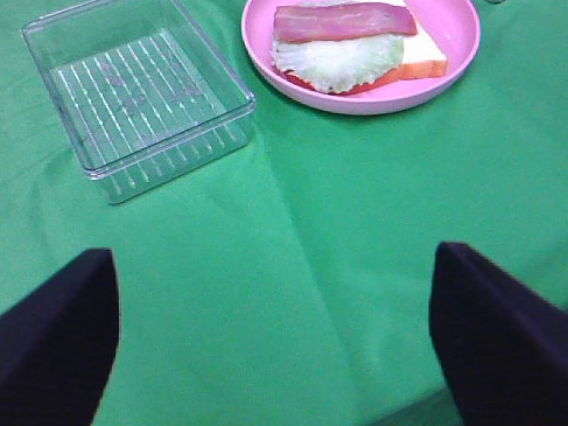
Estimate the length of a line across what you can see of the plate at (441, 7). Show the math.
True size ≈ 20.7 cm
Edge pixels: (242, 33), (479, 33)
Apparent size = 479 − 242 = 237 px
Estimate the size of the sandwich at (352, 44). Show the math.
True size ≈ 14.1 cm
Edge pixels: (272, 57), (428, 33)
Apparent size = √((428 − 272)² + (57 − 33)²) = 158 px
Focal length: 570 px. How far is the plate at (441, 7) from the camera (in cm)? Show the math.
Distance from the camera = focal length × true size ÷ apparent size = 570 × 20.7 ÷ 237 = 49.8 cm
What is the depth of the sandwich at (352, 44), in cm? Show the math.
Distance from the camera = focal length × true size ÷ apparent size = 570 × 14.1 ÷ 158 = 50.9 cm
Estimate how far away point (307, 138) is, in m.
0.466
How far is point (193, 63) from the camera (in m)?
0.528
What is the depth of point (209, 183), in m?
0.440
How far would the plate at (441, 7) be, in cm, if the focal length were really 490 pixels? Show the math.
Distance from the camera = focal length × true size ÷ apparent size = 490 × 20.7 ÷ 237 = 42.8 cm
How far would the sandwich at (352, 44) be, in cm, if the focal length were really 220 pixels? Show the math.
Distance from the camera = focal length × true size ÷ apparent size = 220 × 14.1 ÷ 158 = 19.6 cm
